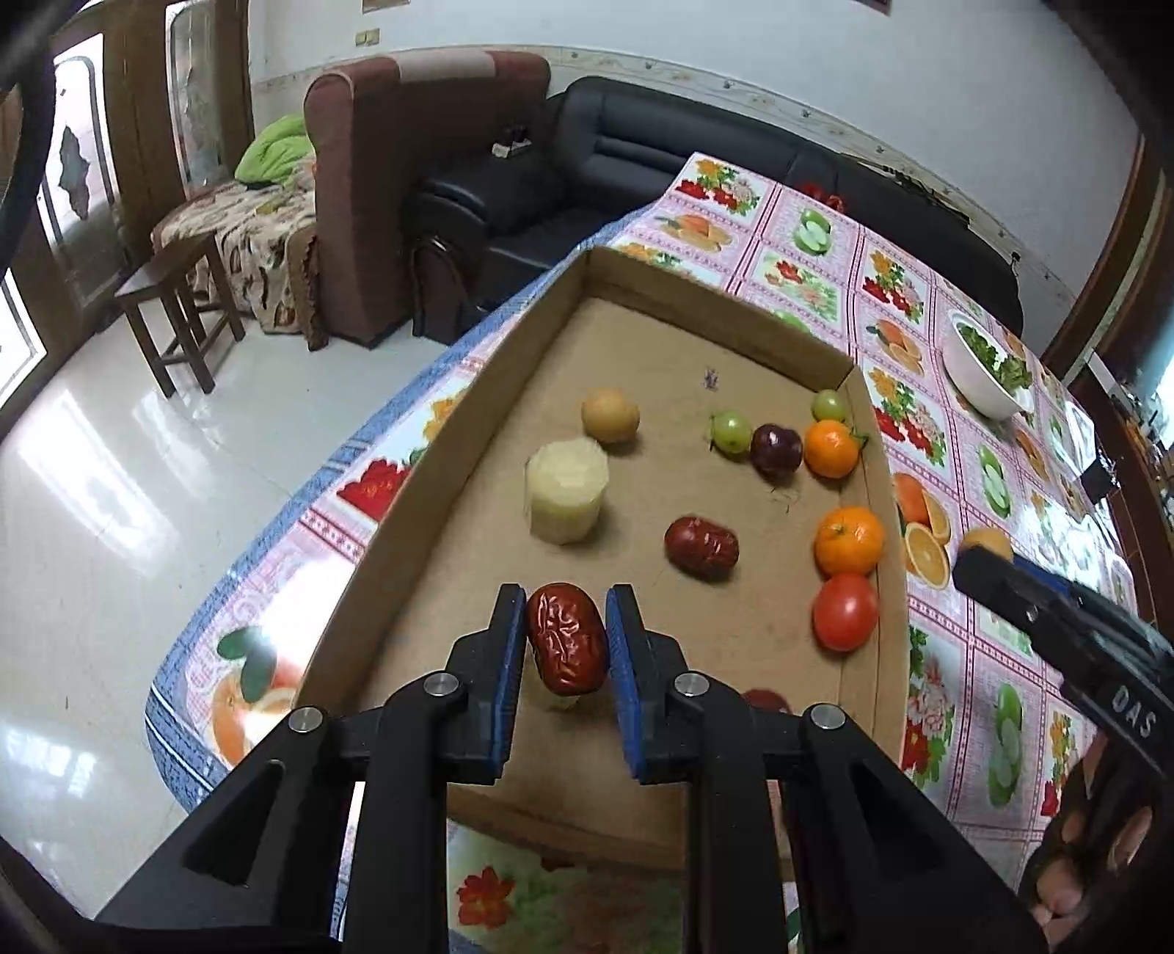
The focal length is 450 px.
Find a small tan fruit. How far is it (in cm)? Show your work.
Location: (611, 415)
Edges: (581, 417), (640, 417)
Apparent size = 640 - 581 = 59 px
Physical size ≈ 2.7 cm
Depth = focal length × physical size / apparent size = 450 × 2.7 / 59 = 20.6 cm
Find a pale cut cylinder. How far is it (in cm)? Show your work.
Location: (567, 490)
Edges: (567, 439), (567, 545)
Apparent size = 545 - 439 = 106 px
Physical size ≈ 4.2 cm
Depth = focal length × physical size / apparent size = 450 × 4.2 / 106 = 17.8 cm
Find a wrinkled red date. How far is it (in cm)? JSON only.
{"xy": [567, 637], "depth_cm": 11.1}
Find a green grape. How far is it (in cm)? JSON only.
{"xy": [731, 434], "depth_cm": 21.7}
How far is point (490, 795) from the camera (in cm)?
12.5
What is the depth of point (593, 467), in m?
0.17
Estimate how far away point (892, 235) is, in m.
1.00
